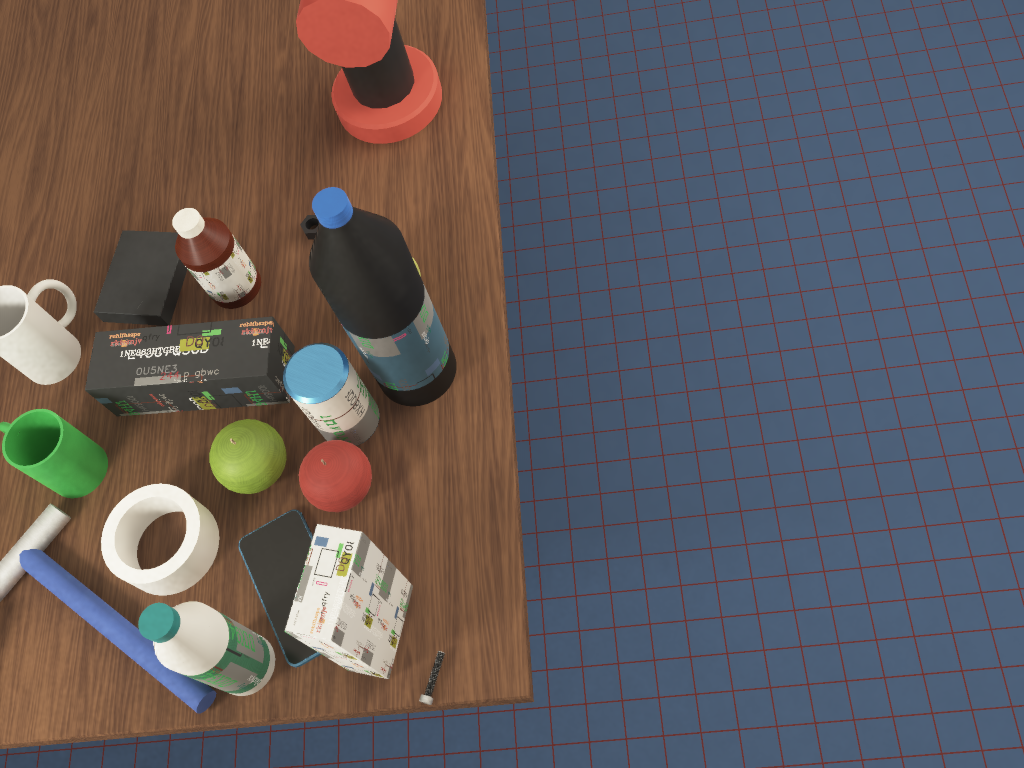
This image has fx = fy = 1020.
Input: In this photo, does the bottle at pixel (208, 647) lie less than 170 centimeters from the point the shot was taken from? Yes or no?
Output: Yes.
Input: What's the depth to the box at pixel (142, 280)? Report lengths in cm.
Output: 119.0
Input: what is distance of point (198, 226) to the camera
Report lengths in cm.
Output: 107.5
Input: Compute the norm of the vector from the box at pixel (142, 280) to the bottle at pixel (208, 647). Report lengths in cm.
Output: 50.3
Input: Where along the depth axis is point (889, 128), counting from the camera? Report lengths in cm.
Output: 200.8
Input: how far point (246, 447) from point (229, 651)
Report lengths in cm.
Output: 21.4
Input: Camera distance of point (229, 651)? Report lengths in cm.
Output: 89.7
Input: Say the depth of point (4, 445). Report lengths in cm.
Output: 104.2
